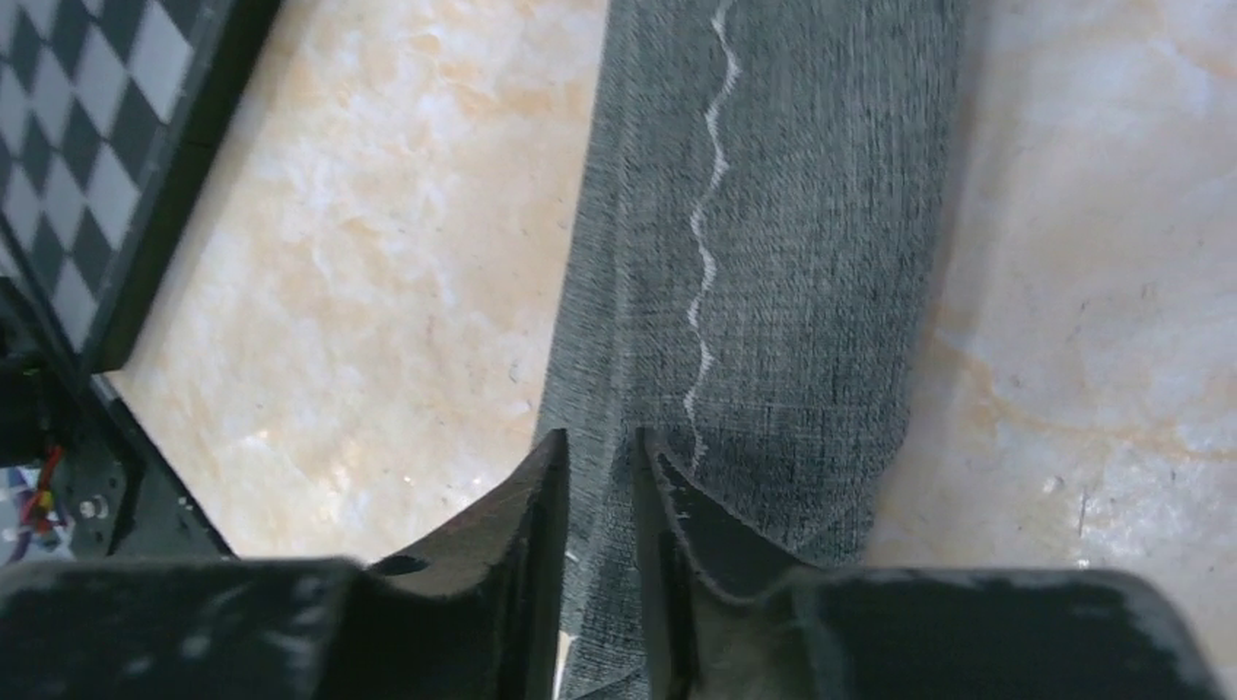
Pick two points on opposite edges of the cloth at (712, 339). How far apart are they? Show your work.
Physical size ~ 8.9 cm
Edges: (558, 314), (906, 372)
Size in pixels = sqrt((906 - 558)**2 + (372 - 314)**2) = 353 px
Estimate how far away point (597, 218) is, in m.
0.164
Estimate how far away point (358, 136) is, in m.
0.229
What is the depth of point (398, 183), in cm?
22.1
